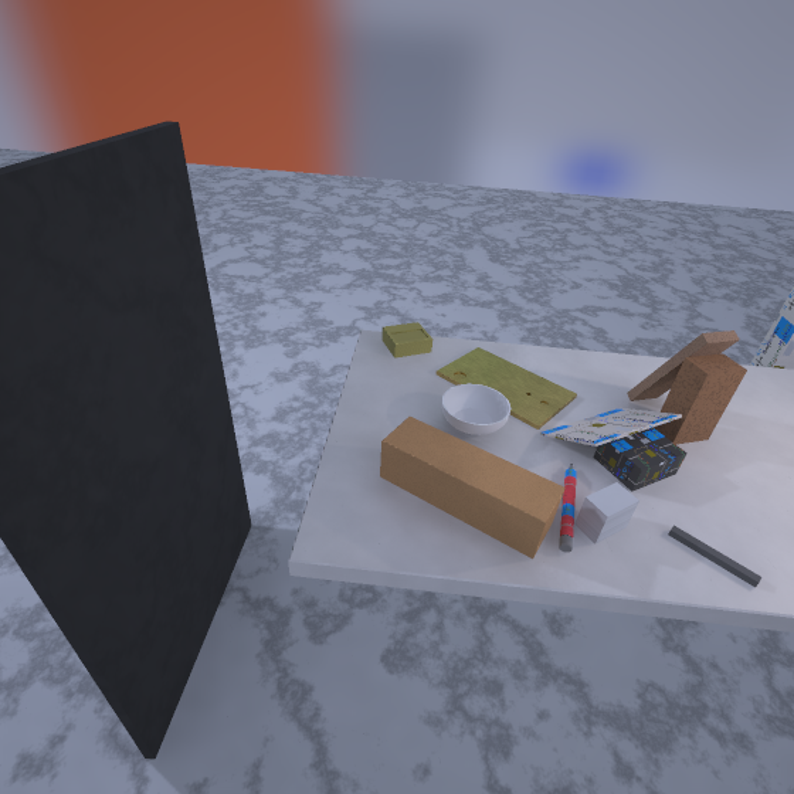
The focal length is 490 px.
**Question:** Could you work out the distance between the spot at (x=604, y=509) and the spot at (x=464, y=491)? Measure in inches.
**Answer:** 6.3 inches

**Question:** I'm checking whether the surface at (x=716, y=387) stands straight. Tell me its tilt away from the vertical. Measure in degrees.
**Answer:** 0 deg

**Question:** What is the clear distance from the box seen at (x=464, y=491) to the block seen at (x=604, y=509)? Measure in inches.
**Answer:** 1.1 inches

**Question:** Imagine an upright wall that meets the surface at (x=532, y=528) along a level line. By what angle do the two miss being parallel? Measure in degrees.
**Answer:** 0 deg

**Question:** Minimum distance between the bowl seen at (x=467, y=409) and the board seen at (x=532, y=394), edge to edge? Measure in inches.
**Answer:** 0.6 inches

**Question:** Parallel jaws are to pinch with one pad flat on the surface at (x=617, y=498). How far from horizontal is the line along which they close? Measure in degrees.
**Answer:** 90 deg

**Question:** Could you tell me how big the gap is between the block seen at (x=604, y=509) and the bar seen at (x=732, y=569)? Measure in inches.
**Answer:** 1.9 inches

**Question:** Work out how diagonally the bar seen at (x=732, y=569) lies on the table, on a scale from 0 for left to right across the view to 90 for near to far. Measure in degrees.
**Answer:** 46 deg

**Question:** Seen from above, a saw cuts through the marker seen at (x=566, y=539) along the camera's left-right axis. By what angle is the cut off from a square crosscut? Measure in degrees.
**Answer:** 16 deg

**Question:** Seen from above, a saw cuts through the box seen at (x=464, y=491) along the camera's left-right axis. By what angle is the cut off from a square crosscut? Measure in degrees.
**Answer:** 58 deg

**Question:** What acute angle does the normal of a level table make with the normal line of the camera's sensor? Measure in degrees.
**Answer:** 54 deg

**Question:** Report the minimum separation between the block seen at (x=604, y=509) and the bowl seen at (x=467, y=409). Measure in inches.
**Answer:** 6.5 inches

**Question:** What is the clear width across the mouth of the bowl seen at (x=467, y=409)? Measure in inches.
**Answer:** 3.8 inches

